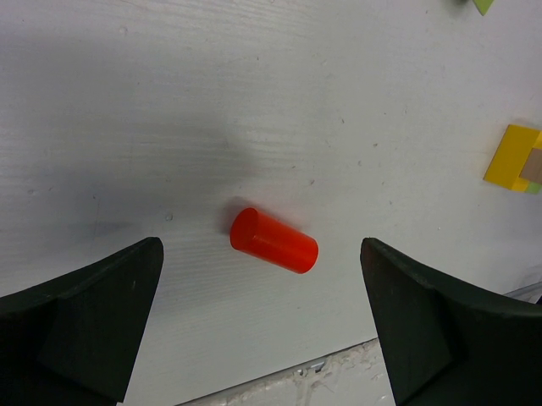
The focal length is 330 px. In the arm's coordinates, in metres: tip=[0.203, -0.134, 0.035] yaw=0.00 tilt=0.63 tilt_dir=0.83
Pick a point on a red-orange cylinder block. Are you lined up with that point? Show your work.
Red-orange cylinder block: at (257, 234)
Where the gripper would land if it went straight down: (227, 224)
Error right in the picture ~ 0.010 m
Error up in the picture ~ -0.001 m
Picture right, in the arm's axes = (cos(yaw), sin(yaw)) = (cos(0.00), sin(0.00)) = (1.000, 0.000)
Picture up, in the arm's axes = (-sin(yaw), cos(yaw)) = (0.000, 1.000)
Move = error right * picture right + error up * picture up = 0.010 * (1.000, 0.000) + (-0.001) * (0.000, 1.000) = (0.010, -0.001) m
New position = tip + move = (0.203, -0.134) + (0.010, -0.001) = (0.213, -0.135) m
Distance to move = sqrt(0.010**2 + (-0.001)**2) = 0.010 m
Lined up (within 0.02 m)? 0.010 < 0.02, so yes
